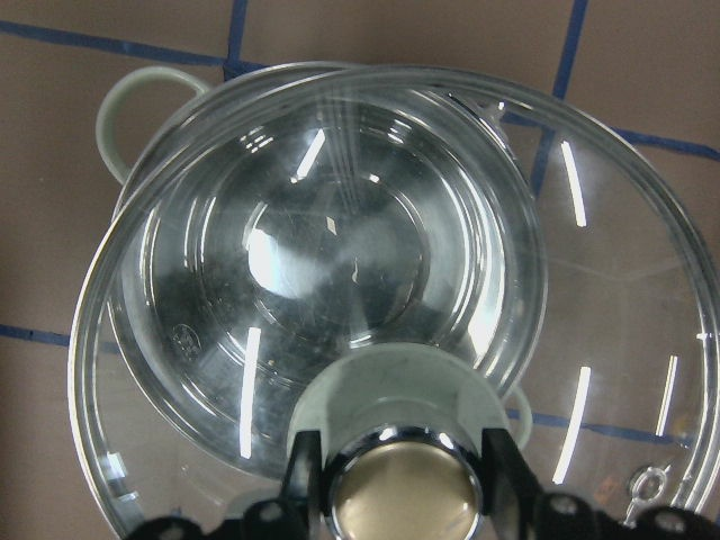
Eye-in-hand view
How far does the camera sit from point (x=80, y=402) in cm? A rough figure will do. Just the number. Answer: 19
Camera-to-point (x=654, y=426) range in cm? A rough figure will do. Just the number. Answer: 44
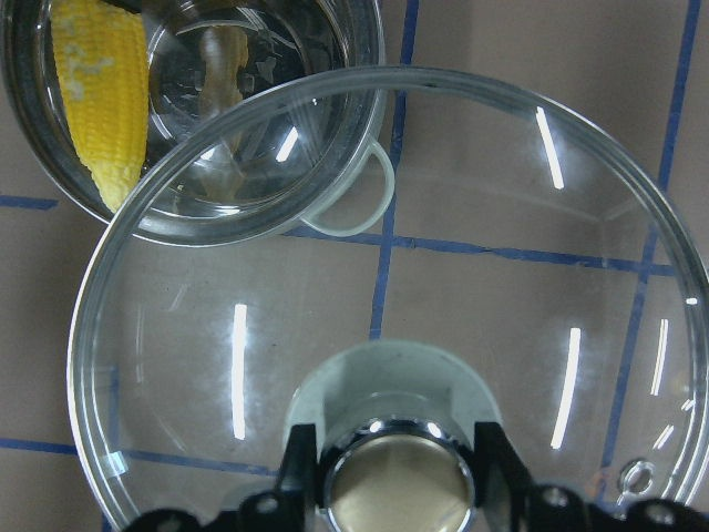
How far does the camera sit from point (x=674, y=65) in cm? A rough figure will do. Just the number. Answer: 43
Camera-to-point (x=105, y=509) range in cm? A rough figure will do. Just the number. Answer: 19
